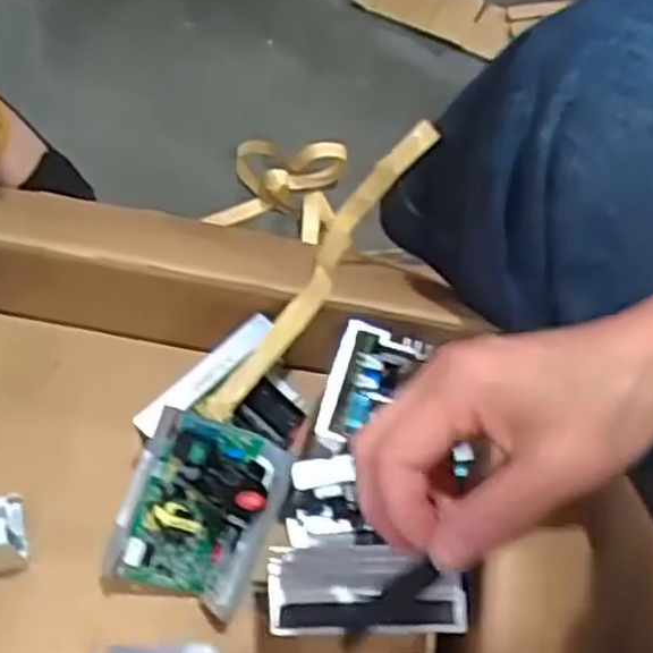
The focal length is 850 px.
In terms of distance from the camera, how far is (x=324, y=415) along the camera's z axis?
517mm

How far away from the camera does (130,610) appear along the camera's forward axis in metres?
0.549

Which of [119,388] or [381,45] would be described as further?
[381,45]

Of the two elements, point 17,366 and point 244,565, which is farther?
point 17,366

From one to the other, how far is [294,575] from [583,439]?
238 mm

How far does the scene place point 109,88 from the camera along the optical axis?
0.932m

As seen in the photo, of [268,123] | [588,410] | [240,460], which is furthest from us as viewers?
[268,123]

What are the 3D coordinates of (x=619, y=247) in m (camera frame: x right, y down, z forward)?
(0.145, -0.038, 0.454)

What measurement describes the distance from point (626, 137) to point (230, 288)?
0.247 m

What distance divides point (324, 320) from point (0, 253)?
0.221 m

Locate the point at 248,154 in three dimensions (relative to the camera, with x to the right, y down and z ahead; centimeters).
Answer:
(-8.4, -18.1, 91.1)

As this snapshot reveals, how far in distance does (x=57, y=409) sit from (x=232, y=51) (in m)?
0.504

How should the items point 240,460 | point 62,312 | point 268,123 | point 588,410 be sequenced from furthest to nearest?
point 268,123, point 62,312, point 240,460, point 588,410

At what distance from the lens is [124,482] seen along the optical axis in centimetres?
58.9

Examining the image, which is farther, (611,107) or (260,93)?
(260,93)

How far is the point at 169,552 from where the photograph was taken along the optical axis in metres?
0.531

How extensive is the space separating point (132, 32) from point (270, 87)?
16.5 cm

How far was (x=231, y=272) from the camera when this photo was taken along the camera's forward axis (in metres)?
0.564

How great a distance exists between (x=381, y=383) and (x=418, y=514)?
0.217 m

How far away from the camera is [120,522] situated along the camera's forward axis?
0.519 m

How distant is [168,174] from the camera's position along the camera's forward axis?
0.992 metres

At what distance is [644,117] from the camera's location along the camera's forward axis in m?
0.433

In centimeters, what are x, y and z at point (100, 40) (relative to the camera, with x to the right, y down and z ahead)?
(-25.2, -31.7, 94.2)
